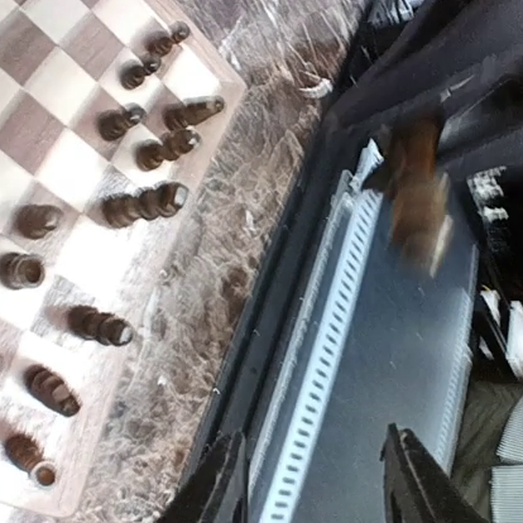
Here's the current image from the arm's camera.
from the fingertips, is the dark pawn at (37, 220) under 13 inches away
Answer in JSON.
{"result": true}
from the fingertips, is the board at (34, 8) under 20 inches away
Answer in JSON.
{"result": true}
